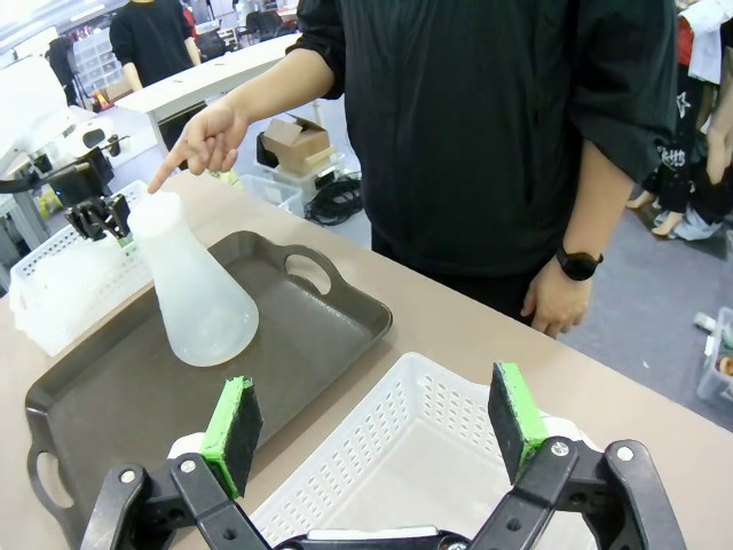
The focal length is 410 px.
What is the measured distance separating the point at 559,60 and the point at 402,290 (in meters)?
0.305

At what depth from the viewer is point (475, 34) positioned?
13.52 inches

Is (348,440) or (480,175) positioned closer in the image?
(348,440)

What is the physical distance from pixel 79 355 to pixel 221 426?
457mm

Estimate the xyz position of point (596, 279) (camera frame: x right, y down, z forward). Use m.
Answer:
(0.998, -0.027, 1.623)

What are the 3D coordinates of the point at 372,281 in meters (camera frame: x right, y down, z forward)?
(0.006, -0.005, 0.486)

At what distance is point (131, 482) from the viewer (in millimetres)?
76

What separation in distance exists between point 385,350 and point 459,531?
7.56 inches

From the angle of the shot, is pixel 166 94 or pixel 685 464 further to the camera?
pixel 166 94

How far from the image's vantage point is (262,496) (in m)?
0.310

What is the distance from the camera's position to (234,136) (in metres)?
0.505

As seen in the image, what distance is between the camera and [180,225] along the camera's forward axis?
0.335 metres

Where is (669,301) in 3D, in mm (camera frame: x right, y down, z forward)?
(1312, 73, 1465)

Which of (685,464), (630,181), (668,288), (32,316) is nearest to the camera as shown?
(685,464)

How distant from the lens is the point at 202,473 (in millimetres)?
81

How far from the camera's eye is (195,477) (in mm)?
80

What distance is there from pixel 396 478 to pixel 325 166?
2135mm

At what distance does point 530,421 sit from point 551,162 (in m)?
0.394

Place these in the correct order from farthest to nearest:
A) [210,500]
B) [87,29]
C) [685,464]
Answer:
[87,29]
[685,464]
[210,500]

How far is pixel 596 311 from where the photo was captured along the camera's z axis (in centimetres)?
150.3

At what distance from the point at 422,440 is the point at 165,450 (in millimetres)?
244

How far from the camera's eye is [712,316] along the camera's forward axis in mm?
1360

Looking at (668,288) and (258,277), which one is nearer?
(258,277)
